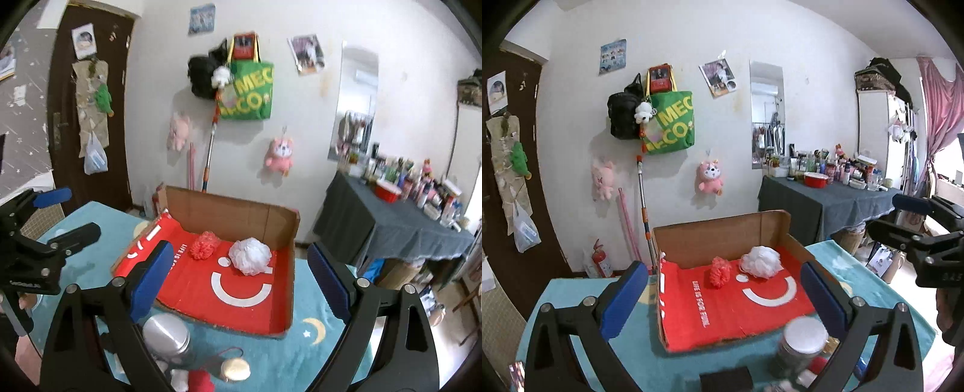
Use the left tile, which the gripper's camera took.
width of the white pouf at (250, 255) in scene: 0.10 m.
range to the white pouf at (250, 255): 0.39 m.
